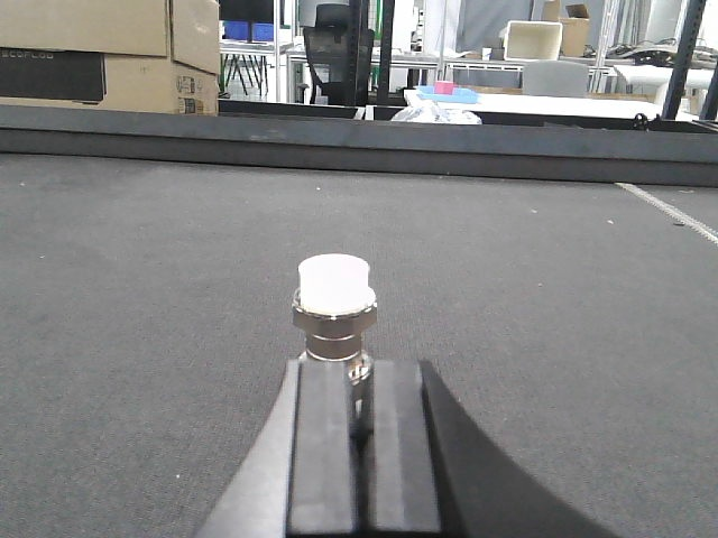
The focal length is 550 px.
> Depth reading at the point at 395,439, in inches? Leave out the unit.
3.4
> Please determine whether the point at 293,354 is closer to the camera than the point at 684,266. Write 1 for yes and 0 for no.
1
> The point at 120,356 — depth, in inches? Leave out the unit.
15.4
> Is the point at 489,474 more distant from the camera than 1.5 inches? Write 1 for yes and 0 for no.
1
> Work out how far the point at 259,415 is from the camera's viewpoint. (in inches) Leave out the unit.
13.3
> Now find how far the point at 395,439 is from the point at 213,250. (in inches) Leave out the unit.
20.3
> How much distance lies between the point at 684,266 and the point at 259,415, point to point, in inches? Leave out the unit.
18.8
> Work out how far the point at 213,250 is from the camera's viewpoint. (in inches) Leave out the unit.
22.7
